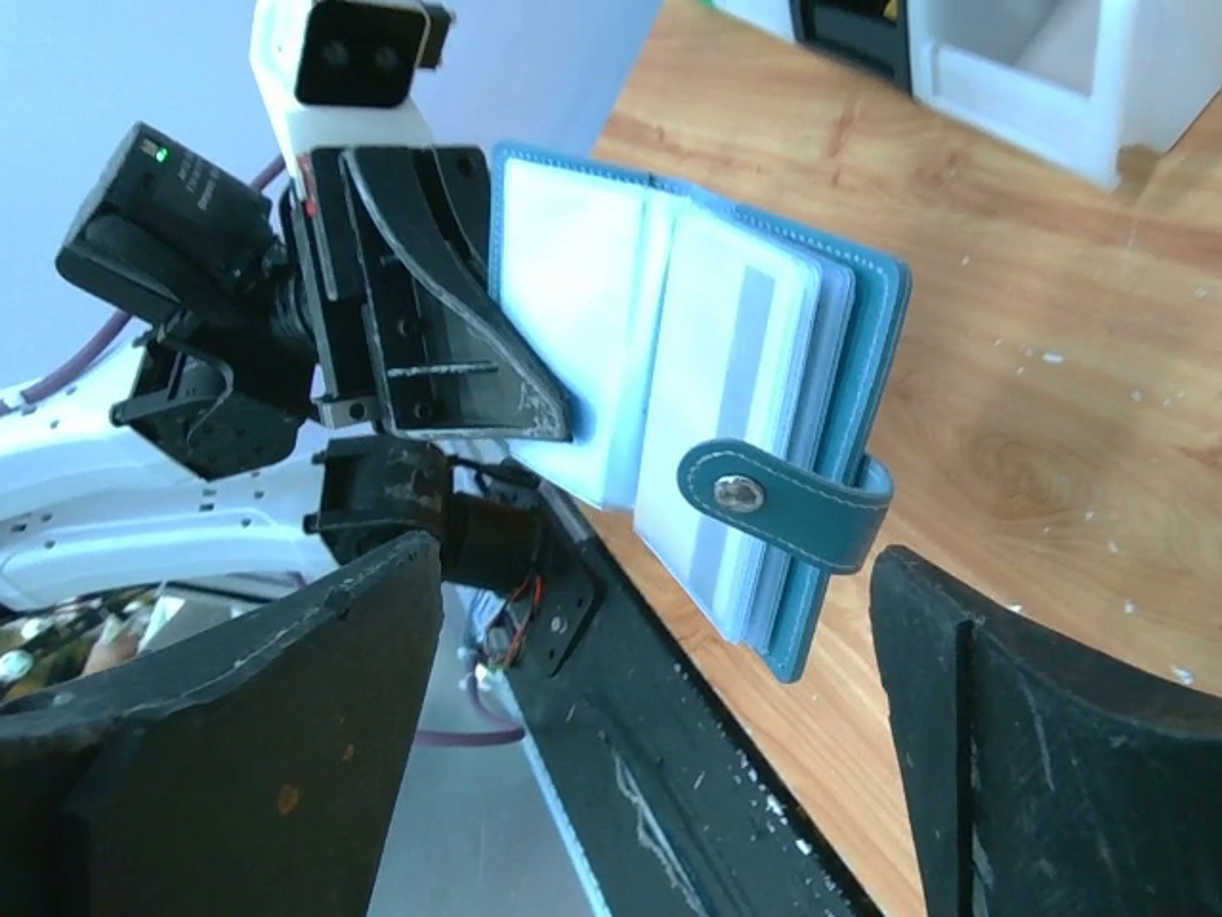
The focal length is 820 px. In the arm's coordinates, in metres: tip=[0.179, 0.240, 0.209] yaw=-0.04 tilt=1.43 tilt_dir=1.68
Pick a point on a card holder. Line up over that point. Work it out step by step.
Card holder: at (804, 530)
Spot straight below the gripper: (1124, 696)
Error right in the picture ≈ 0.007 m (measured parallel to the ground, though from here the point appears left of the landing spot)
Error up in the picture ≈ 0.012 m
Picture right, in the arm's axes = (cos(yaw), sin(yaw)) = (cos(-0.04), sin(-0.04)) = (0.999, -0.040)
Picture up, in the arm's axes = (-sin(yaw), cos(yaw)) = (0.040, 0.999)
Move = error right × picture right + error up × picture up = 0.007 × (0.999, -0.040) + 0.012 × (0.040, 0.999) = (0.007, 0.012) m
Target = tip + move = (0.179, 0.240) + (0.007, 0.012) = (0.186, 0.252) m
Distance to move = √(0.007² + 0.012²) = 0.014 m
Lined up before moving (within 0.02 m)? 0.014 < 0.02, so yes
